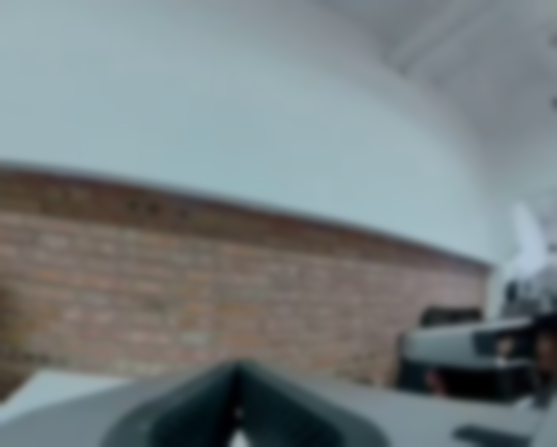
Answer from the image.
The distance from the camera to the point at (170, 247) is 80.2 centimeters.
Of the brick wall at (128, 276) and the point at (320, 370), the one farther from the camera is the point at (320, 370).
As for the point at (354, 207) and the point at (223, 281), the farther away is the point at (354, 207).
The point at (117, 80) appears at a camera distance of 68.8 centimeters.
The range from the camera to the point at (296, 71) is 112.8 centimeters.
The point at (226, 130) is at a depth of 85.6 centimeters.
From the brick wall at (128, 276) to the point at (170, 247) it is 17.9 centimeters.
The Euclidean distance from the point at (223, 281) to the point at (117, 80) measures 83.8 centimeters.
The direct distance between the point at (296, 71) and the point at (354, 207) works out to 72.3 centimeters.
